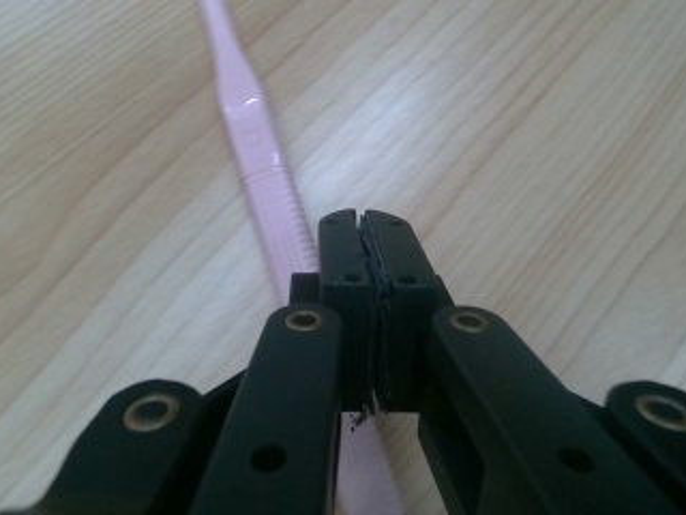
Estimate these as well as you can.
### Determine whether the handle seen at (262, 183) is located at a distance greater than 200 mm from the camera.
No

### How far away does the spot at pixel (354, 348) sit from the point where this was shot, in mm? A rough figure will do.
That's 82 mm.

### From this vantage point, how far off is the spot at pixel (571, 239), in mm? A rough figure will do.
Close to 126 mm.

### Estimate the distance between the camera and the spot at pixel (622, 177). Use mm. A rough figure will do.
Looks like 133 mm.

### How much distance separates the camera from the spot at pixel (564, 138), in mm? A rough figure will do.
135 mm from the camera.

### Depth of the spot at pixel (176, 361) from the viewer, in mm? A rough figure will do.
111 mm.

